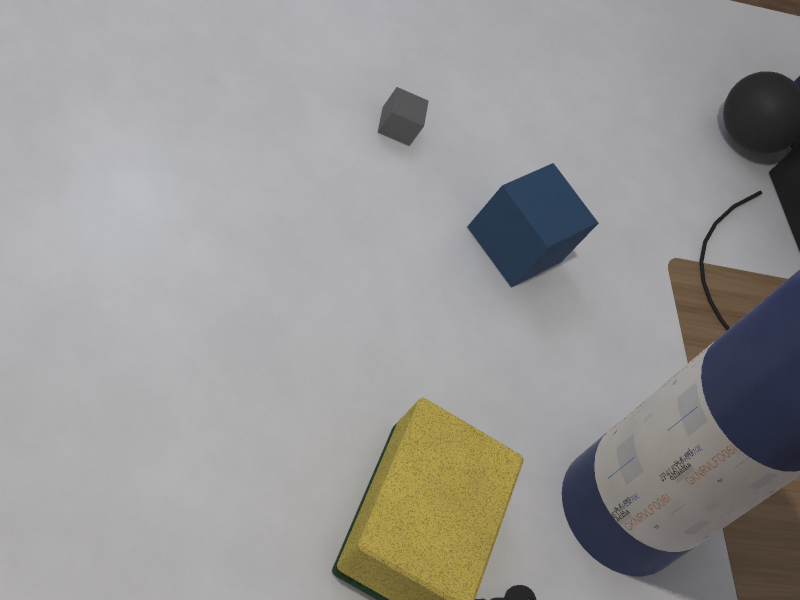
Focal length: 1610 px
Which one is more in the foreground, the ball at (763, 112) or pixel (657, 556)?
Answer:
Pixel (657, 556).
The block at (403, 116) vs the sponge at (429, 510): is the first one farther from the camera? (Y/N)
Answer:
Y.
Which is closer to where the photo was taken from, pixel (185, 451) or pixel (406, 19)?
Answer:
Pixel (185, 451).
